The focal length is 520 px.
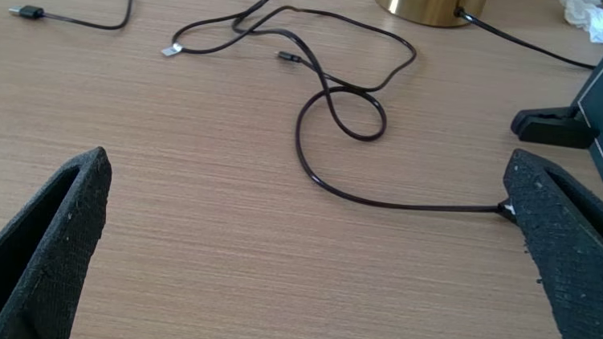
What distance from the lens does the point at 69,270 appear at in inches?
3.65

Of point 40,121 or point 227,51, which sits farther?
point 227,51

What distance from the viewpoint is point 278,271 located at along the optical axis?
12.45 inches

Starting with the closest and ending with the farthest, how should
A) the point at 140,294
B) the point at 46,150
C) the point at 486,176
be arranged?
the point at 140,294 → the point at 46,150 → the point at 486,176

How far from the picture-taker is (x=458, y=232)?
0.360 metres

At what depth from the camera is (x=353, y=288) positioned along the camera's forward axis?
0.316 metres

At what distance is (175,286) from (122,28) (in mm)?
273

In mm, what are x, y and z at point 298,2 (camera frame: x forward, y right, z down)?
(540, -3, -171)

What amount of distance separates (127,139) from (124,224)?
77mm

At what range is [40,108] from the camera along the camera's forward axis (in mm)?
383

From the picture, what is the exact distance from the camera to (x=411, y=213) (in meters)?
0.365

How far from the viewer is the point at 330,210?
35.6 centimetres

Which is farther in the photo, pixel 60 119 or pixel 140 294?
pixel 60 119

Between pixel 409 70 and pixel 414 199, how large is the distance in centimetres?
15.5

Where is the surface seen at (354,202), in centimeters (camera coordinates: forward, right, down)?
(36.3, 3.7, 2.3)

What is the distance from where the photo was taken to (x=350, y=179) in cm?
37.8

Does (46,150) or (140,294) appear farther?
(46,150)

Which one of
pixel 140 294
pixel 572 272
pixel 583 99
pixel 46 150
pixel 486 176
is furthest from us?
pixel 583 99

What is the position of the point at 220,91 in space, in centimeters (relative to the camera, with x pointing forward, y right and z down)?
(42.6, -6.6, -6.4)

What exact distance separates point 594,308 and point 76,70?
16.40 inches

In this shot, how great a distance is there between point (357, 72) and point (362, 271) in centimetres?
20.5

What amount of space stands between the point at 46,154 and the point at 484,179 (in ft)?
1.041

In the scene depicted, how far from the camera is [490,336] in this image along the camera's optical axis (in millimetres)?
309
